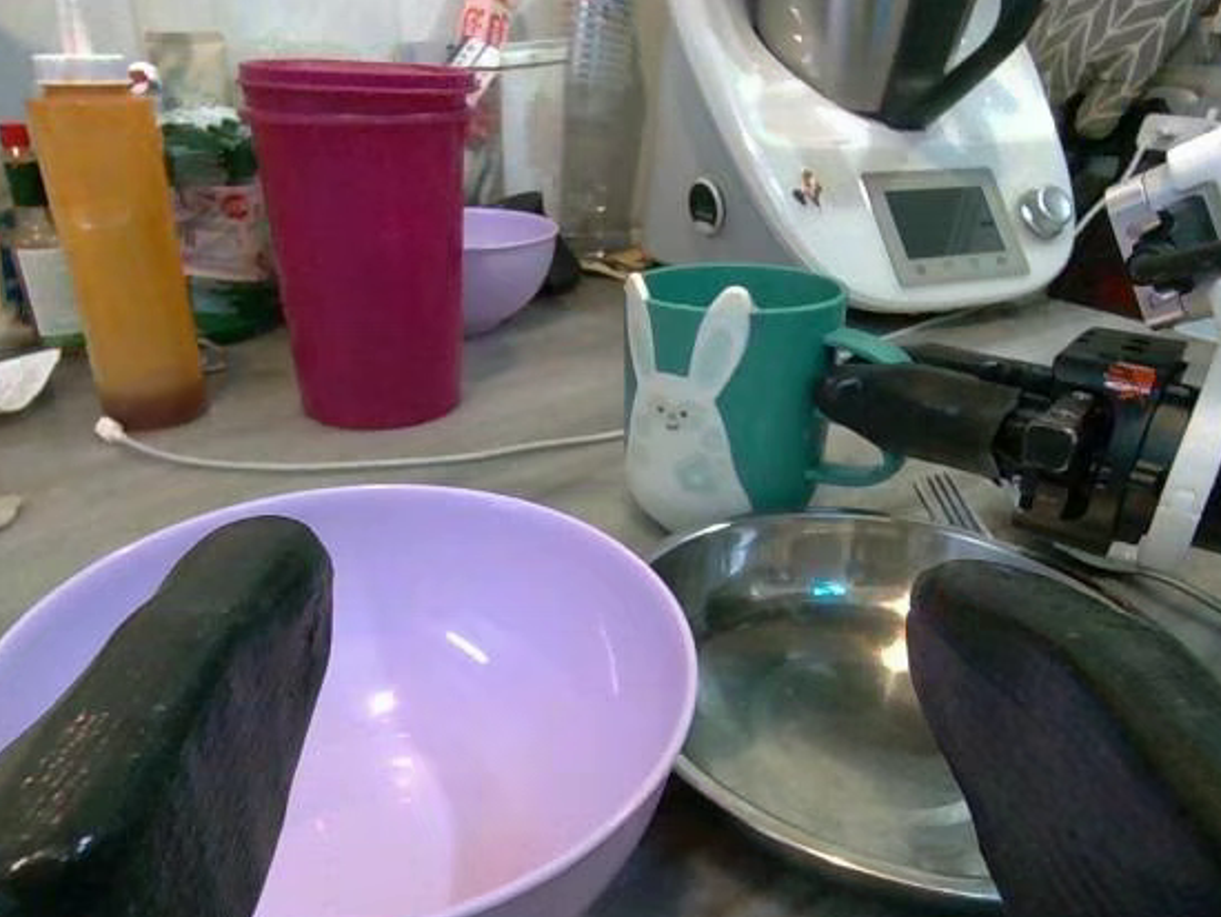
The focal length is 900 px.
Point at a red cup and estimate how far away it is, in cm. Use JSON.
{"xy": [362, 189], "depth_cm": 39.8}
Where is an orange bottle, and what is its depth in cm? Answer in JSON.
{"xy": [96, 129], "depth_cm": 38.8}
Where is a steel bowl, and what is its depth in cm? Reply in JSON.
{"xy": [811, 744], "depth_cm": 25.6}
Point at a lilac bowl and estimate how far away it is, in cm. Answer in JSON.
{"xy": [505, 707], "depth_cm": 23.9}
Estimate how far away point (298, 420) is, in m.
0.462
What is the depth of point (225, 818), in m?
0.071
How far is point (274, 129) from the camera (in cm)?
39.0
